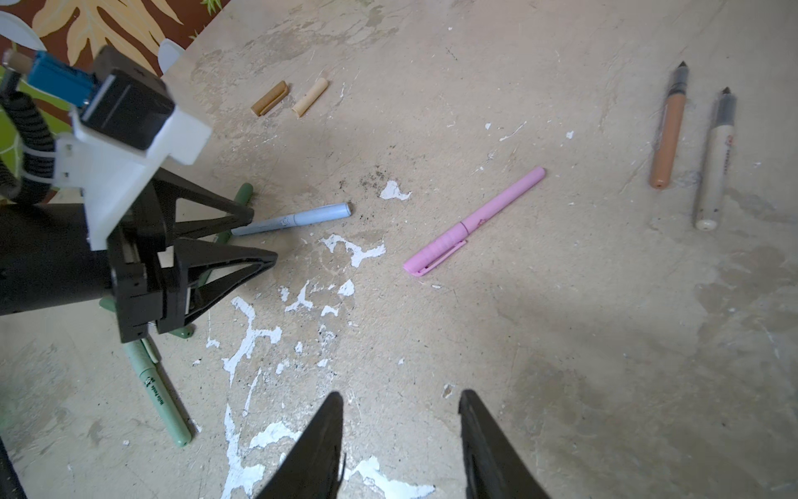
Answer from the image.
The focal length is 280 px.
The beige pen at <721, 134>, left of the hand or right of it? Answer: Right, I think.
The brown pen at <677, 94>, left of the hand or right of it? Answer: Right, I think.
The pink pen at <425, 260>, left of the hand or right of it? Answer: Right, I think.
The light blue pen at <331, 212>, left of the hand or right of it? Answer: Left, I think.
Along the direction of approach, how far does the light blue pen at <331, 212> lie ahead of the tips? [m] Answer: 0.194 m ahead.
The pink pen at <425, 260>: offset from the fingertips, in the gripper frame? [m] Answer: It's 0.024 m right, 0.022 m down and 0.134 m forward.
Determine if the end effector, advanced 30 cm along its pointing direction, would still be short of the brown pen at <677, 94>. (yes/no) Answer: no
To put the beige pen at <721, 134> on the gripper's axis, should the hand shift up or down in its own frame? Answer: The gripper should go up.
